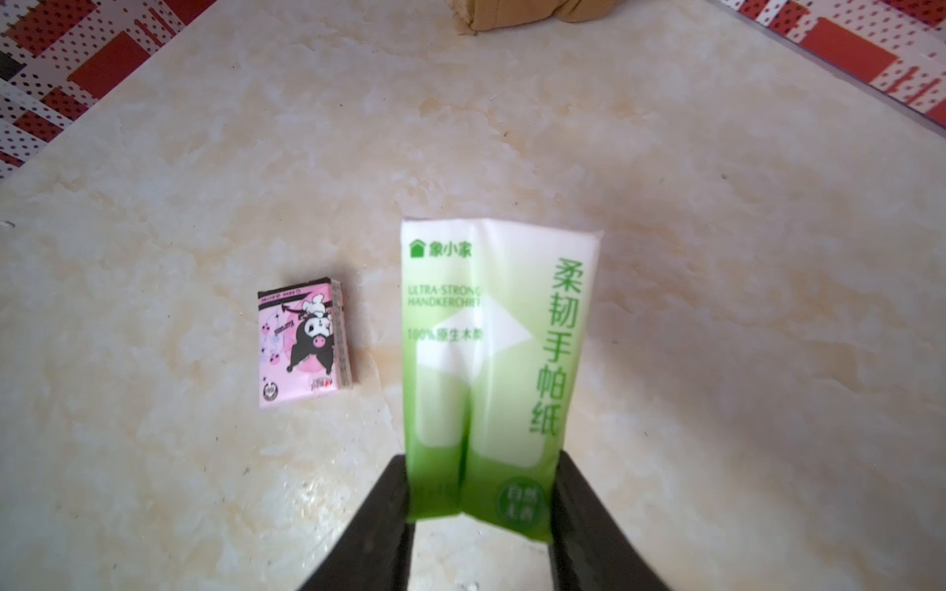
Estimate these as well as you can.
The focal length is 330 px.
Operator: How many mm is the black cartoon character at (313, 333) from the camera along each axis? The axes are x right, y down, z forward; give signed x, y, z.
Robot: [-107, 26, 221]
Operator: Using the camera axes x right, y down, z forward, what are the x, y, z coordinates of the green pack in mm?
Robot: [6, -3, 90]
